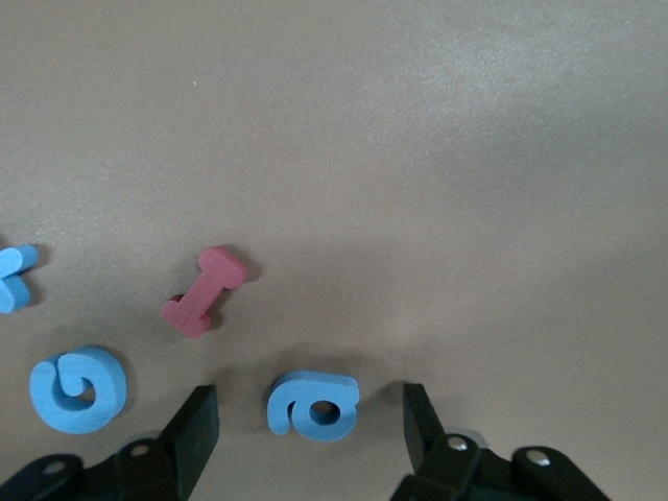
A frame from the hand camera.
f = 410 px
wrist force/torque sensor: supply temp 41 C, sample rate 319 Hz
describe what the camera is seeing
A wrist or gripper camera view of a plain grey-beige surface with a few blue and pinkish-red foam-like letter shapes on it, and two black gripper fingers at the bottom edge.
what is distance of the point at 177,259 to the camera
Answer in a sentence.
From the viewpoint of this photo, the point at 177,259 is 0.148 m away.
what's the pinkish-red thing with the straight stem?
It's a chunky letter shape that looks like an I.
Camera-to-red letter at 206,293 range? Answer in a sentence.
From where the picture was taken, the red letter at 206,293 is about 0.142 m away.
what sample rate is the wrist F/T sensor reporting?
319 Hz
